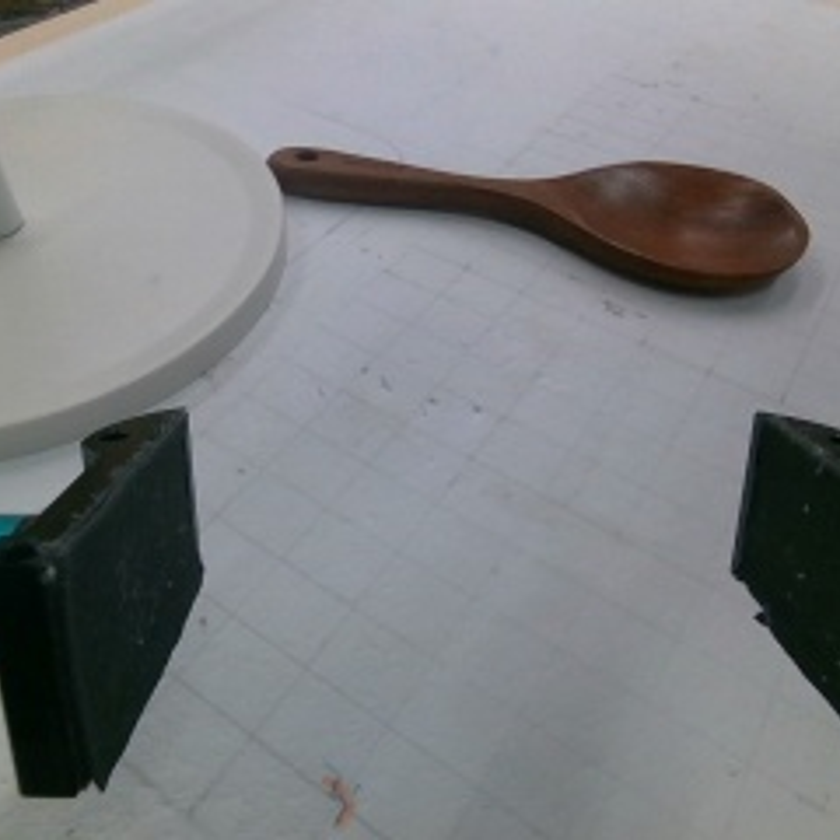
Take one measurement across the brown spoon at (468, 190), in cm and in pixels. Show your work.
Actual span ≈ 20.9 cm
Edge pixels: (270, 158), (802, 246)
Span in the image = √((802 − 270)² + (246 − 158)²) = 539 px
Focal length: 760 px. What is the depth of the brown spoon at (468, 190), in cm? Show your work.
Depth = focal length × actual span / span in the image = 760 × 20.9 / 539 = 29.5 cm
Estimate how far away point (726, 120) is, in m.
0.375
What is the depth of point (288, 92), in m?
0.380
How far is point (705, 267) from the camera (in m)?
0.275
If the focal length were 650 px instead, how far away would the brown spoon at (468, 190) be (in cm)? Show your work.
Depth = focal length × actual span / span in the image = 650 × 20.9 / 539 = 25.2 cm
